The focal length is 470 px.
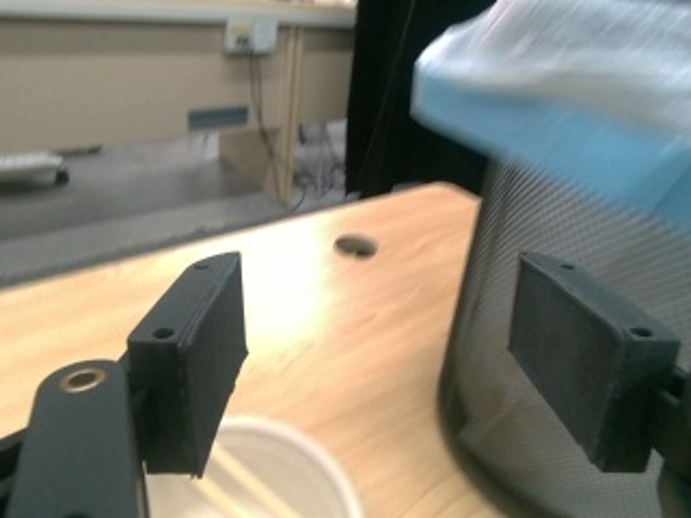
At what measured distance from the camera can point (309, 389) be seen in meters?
0.357

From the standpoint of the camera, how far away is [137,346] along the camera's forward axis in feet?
0.220

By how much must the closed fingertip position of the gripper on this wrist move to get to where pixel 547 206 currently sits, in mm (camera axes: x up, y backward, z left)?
(32, -104, -87)

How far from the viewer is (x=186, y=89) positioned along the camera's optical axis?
1.427 meters

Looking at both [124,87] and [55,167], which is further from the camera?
[55,167]

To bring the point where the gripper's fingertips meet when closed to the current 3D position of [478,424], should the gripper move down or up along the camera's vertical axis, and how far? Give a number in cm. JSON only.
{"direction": "down", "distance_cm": 9.8}

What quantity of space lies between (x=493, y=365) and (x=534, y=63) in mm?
170

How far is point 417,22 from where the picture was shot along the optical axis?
138.4cm

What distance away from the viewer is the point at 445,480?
1.016ft

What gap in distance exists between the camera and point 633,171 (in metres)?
0.146

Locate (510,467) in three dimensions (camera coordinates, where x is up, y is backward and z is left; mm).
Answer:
(-126, -286, -100)

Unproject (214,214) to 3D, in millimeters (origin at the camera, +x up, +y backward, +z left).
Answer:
(167, -1759, 495)

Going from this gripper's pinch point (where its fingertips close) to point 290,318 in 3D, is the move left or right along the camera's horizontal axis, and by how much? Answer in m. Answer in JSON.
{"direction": "left", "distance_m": 0.056}

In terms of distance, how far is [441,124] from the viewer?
24.0cm

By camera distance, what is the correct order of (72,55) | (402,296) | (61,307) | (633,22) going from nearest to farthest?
(633,22) → (61,307) → (402,296) → (72,55)

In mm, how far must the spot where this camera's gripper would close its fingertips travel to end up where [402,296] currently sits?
367

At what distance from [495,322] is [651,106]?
149 mm

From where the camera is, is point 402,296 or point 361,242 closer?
point 402,296

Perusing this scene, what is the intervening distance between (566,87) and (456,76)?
6.7cm

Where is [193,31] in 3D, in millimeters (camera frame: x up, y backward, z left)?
(666, -1350, 446)

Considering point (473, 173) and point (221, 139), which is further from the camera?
point (221, 139)

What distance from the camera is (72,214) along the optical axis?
1.620 m

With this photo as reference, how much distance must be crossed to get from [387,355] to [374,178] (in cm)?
130.5

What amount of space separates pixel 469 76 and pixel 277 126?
1564 mm

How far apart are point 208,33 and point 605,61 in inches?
57.19

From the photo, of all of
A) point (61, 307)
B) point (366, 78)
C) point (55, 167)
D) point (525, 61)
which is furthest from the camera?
point (55, 167)

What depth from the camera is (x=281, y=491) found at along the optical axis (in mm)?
273
